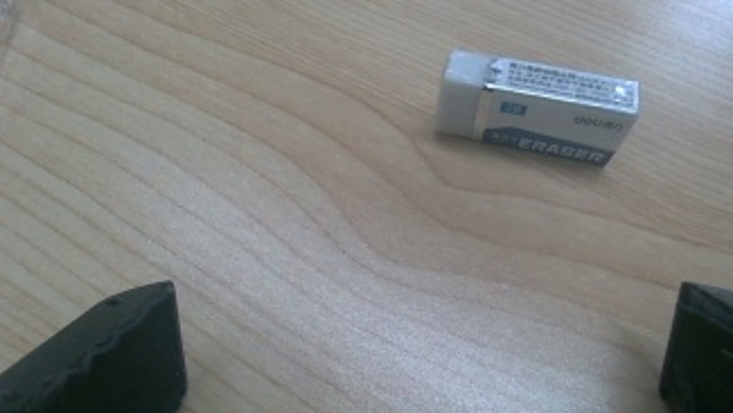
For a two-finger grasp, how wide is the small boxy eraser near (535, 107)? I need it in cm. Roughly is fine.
2 cm.
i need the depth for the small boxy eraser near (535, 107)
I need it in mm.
108 mm.
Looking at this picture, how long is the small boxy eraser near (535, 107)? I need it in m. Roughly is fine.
0.04 m.
